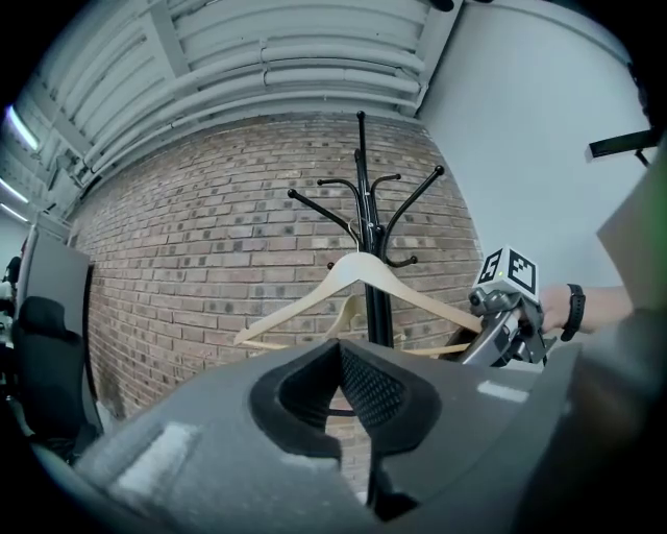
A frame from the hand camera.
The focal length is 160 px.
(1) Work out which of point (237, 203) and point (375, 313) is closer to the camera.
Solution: point (375, 313)
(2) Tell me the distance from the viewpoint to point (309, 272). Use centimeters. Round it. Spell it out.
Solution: fifty-four centimetres
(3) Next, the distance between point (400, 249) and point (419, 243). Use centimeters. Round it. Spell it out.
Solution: ten centimetres
